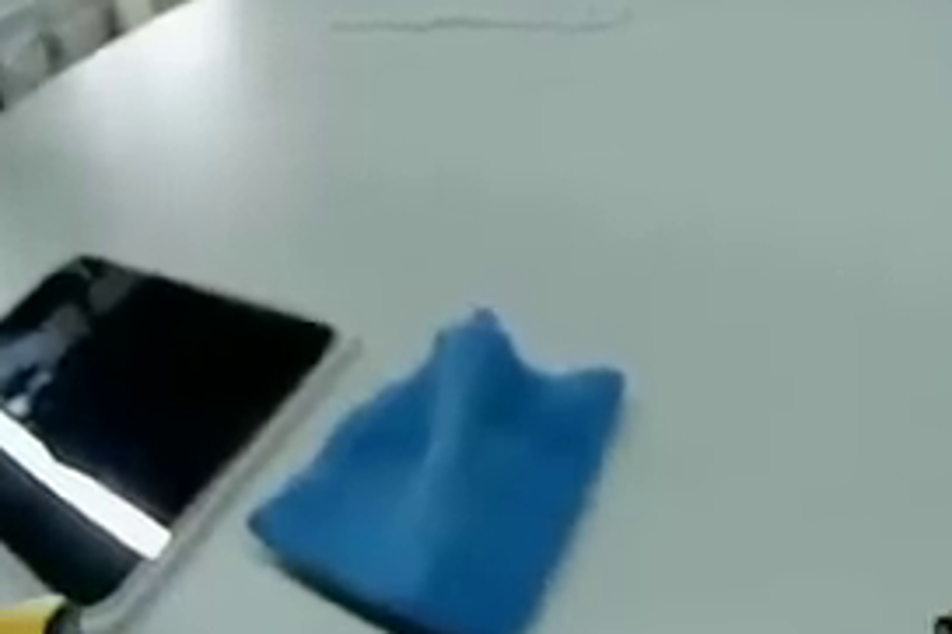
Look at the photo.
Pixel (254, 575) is 0 millimeters above the table.
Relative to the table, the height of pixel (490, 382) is 15 millimeters.
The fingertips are 70 millimeters off the table.
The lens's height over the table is 192 millimeters.
